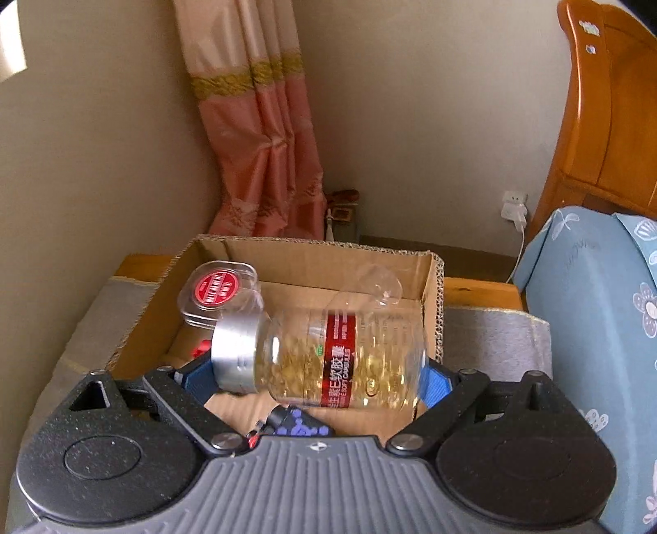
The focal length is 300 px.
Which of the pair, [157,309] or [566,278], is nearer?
[157,309]

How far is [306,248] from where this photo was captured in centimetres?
28.6

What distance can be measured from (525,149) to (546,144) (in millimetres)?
78

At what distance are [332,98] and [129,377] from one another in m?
0.848

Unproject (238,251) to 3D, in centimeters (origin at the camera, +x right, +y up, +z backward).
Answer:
(-8.2, 3.1, -30.8)

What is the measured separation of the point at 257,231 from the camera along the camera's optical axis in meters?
0.697

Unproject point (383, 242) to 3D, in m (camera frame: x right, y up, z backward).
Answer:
(0.247, 0.148, -1.129)

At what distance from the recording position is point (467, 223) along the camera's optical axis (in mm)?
971

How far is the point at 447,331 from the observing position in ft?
0.942

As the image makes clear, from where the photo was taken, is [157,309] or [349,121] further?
[349,121]

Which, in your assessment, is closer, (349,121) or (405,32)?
(405,32)

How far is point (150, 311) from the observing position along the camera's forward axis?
0.821 feet

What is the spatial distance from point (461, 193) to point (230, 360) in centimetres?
98.6

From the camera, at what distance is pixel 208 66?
1.483 ft

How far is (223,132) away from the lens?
1.922 ft

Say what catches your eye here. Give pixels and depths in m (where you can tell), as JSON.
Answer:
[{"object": "wooden headboard", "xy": [607, 107]}, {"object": "wall socket", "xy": [513, 206], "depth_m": 0.835}, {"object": "capsule jar", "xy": [329, 357], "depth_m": 0.110}]

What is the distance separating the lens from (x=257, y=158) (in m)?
0.625

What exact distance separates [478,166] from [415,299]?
749 mm
